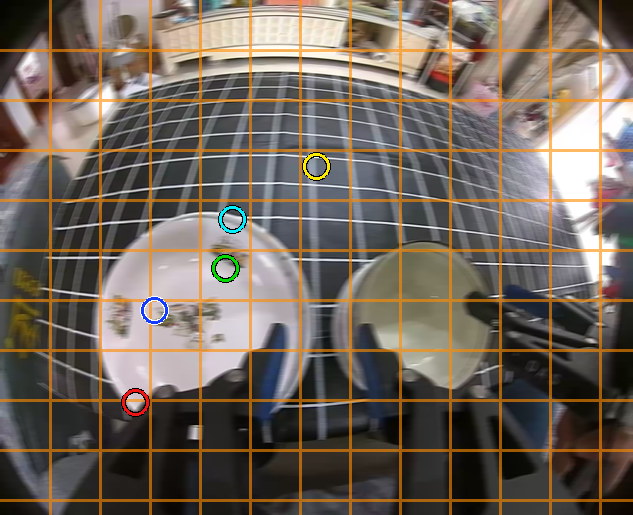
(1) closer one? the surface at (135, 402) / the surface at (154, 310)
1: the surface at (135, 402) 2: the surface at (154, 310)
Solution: 1
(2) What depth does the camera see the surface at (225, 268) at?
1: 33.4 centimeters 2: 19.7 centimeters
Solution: 2
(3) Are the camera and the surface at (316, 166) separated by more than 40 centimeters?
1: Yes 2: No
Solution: 2
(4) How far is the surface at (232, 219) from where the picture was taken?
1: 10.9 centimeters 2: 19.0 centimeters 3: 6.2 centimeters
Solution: 2
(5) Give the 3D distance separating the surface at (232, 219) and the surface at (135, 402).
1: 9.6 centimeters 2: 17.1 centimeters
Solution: 2
